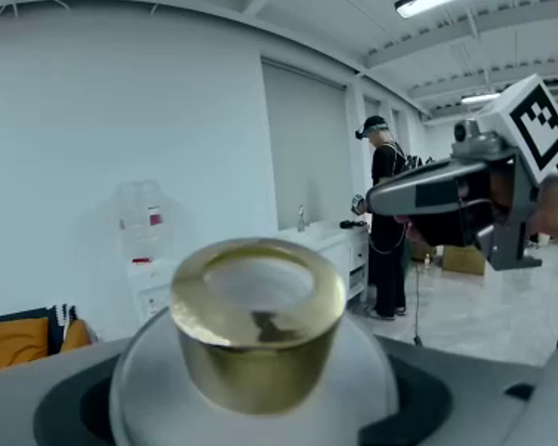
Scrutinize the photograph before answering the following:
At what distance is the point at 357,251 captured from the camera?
2.119m

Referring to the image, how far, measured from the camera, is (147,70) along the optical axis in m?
1.275

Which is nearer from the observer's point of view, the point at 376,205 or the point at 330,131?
the point at 376,205

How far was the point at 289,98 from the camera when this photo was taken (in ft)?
7.696

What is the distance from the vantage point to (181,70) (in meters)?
1.435

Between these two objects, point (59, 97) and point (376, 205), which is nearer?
point (376, 205)

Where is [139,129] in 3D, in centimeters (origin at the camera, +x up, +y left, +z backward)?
(65.3, 94.3, -129.8)

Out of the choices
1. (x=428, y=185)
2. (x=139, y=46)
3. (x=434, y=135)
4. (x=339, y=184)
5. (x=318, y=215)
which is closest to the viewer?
(x=428, y=185)

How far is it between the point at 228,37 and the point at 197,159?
1228mm

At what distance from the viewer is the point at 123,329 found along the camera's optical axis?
128.1cm

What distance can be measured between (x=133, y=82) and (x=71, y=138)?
588mm

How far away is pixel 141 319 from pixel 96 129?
1.249 m

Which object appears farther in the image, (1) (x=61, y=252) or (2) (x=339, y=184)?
(2) (x=339, y=184)

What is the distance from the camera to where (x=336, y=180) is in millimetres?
2942

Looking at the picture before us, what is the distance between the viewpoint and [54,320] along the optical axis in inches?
36.16

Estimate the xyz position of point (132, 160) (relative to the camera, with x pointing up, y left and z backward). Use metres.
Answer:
(0.427, 0.977, -1.287)

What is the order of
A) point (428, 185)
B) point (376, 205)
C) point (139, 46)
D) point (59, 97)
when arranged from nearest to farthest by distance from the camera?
point (428, 185) < point (376, 205) < point (59, 97) < point (139, 46)

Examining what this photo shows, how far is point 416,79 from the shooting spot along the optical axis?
3.393 meters

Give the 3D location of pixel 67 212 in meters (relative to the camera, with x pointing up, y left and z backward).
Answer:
(0.068, 1.311, -1.040)

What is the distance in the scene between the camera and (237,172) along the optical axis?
5.921 ft

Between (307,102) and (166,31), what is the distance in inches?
67.55

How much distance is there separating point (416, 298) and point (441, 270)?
1019 millimetres

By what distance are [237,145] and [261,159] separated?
256 mm
